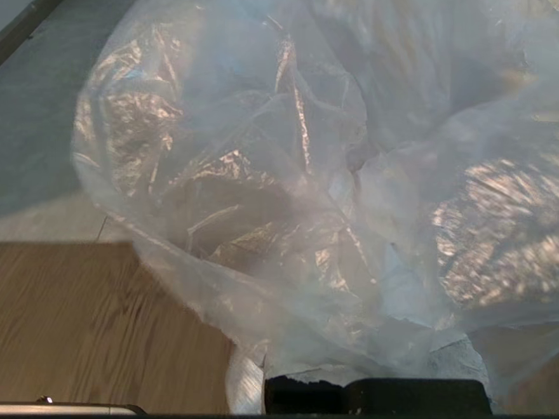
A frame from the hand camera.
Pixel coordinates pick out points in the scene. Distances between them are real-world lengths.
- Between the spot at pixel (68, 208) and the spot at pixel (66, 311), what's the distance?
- Approx. 28.2 centimetres
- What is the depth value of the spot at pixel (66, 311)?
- Approx. 82.4 centimetres
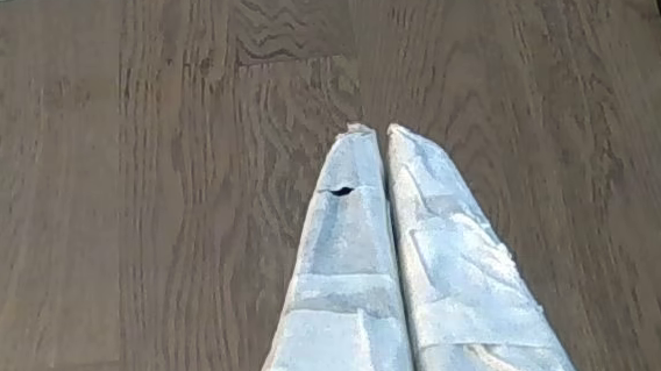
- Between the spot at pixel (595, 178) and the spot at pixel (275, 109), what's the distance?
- Approx. 33.3 centimetres
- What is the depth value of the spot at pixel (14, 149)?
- Approx. 78.7 centimetres
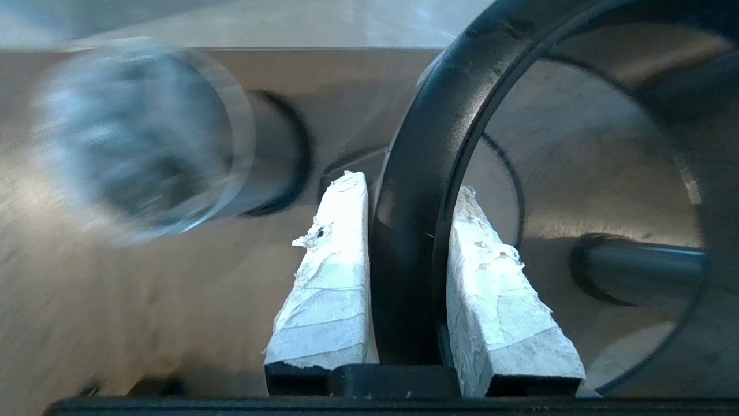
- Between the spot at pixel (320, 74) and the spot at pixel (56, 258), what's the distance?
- Approx. 62.1 centimetres
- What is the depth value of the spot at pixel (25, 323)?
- Approx. 71.7 centimetres
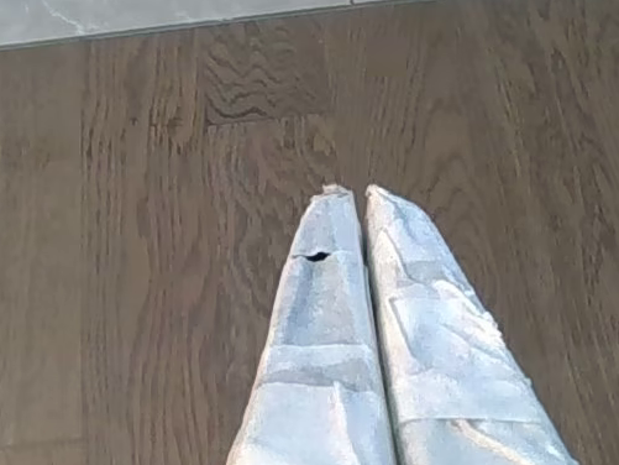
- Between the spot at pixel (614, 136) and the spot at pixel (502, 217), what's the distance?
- Approx. 14.9 centimetres
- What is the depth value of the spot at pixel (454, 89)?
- Approx. 84.3 centimetres
